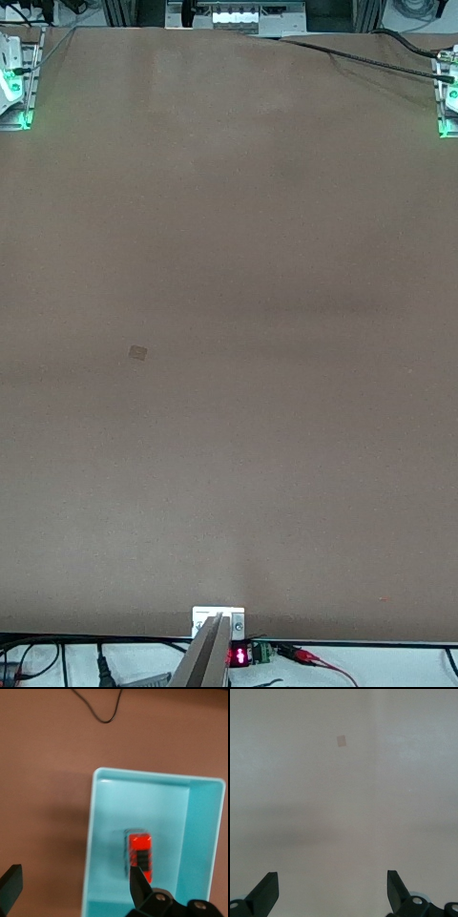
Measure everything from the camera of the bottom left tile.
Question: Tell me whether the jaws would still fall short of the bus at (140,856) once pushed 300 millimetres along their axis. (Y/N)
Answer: N

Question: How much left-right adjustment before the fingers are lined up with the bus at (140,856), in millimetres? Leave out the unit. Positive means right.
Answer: 118

